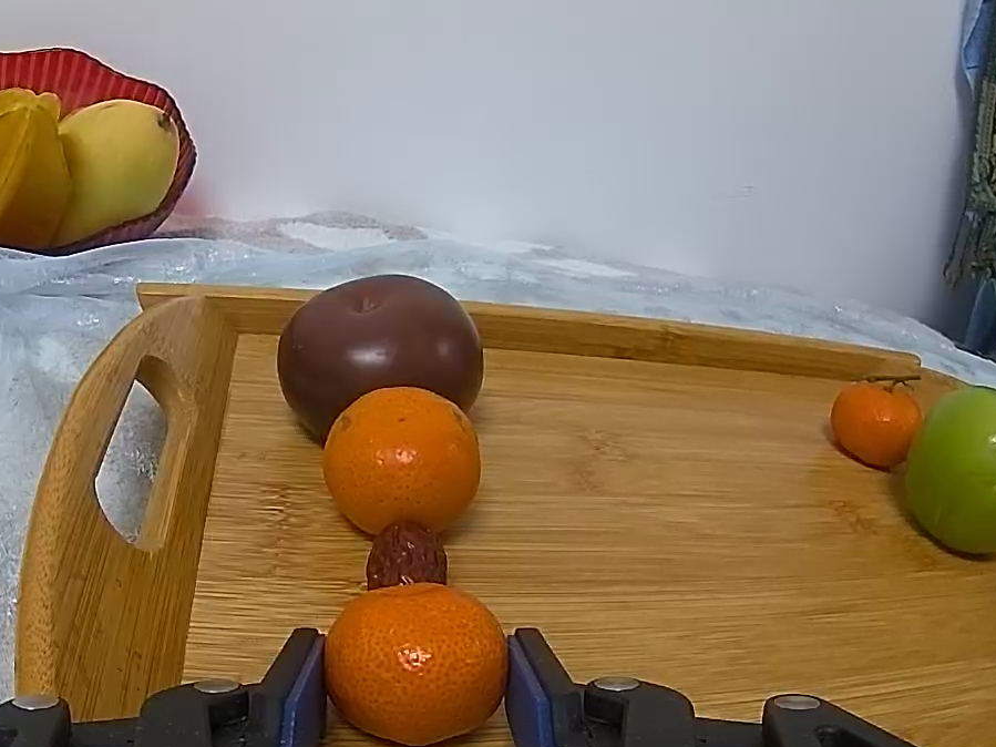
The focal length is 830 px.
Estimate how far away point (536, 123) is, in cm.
63.1
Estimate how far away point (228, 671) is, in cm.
17.9
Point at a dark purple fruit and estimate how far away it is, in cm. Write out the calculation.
Position in the image: (367, 333)
Opposite edges: (278, 371), (477, 331)
Size in the image = √((477 − 278)² + (371 − 331)²) = 203 px
Real size ≈ 6.5 cm
Depth = focal length × real size ÷ size in the image = 830 × 6.5 ÷ 203 = 26.6 cm
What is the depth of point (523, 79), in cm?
61.2
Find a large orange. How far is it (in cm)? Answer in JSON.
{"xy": [416, 658], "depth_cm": 14.0}
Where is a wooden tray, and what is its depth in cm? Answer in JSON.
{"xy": [668, 513], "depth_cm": 25.8}
